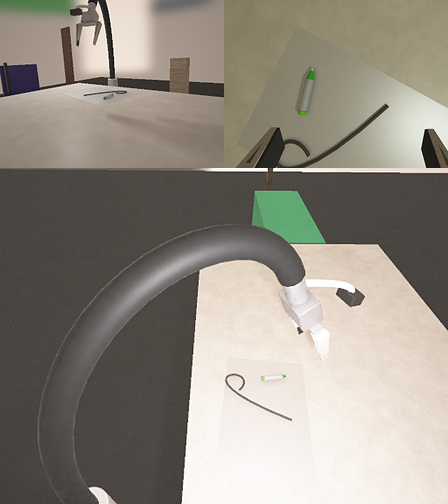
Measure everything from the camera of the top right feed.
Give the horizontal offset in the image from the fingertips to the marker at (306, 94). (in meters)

0.104 left

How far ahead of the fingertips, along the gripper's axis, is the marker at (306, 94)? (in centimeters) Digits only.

22.2

